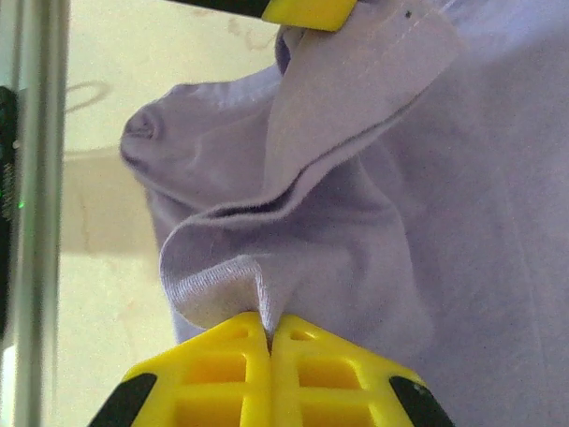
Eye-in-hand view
* **depth at the cloth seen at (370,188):** 16 cm
* **TCP lateral offset to the cloth:** right by 4 cm
